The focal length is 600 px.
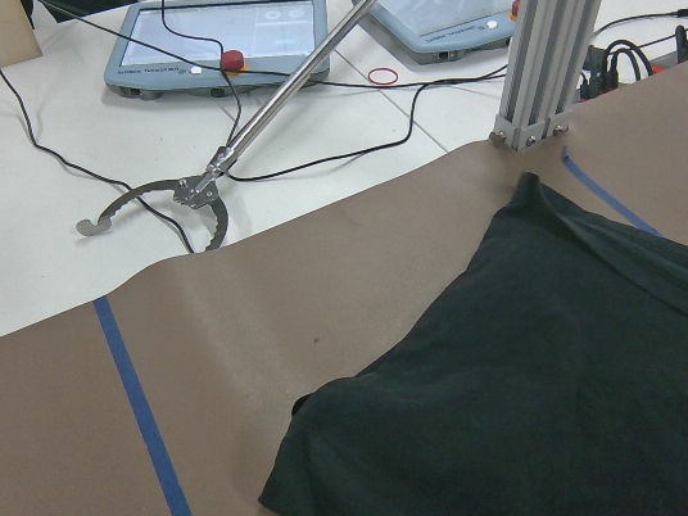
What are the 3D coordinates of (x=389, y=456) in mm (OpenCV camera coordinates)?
(27, 116, 347)

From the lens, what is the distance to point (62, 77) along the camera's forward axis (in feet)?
2.782

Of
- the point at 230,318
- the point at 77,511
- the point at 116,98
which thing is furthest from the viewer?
the point at 116,98

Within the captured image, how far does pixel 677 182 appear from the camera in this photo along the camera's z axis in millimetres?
507

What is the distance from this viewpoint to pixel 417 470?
1.127ft

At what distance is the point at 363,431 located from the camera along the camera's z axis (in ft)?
1.160

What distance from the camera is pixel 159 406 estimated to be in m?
0.381

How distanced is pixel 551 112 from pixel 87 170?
1.695 ft

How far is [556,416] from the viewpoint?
0.362 metres

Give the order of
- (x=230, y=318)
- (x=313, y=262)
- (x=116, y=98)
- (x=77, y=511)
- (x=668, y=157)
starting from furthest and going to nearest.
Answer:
(x=116, y=98) → (x=668, y=157) → (x=313, y=262) → (x=230, y=318) → (x=77, y=511)

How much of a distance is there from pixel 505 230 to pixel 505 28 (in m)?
0.492

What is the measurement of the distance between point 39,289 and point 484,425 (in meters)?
0.451

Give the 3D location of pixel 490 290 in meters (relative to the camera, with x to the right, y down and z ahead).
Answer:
(0.106, 0.024, 0.427)

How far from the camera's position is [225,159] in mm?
662

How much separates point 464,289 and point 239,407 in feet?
0.578

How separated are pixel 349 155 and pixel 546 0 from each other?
0.318 meters

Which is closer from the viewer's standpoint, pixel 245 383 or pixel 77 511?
pixel 77 511

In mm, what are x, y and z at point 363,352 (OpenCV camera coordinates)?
(14, 64, 405)

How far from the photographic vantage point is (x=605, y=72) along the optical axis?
0.727 metres

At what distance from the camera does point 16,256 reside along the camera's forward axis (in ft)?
2.034

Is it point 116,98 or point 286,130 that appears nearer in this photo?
point 286,130

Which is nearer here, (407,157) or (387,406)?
(387,406)

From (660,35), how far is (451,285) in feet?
2.258
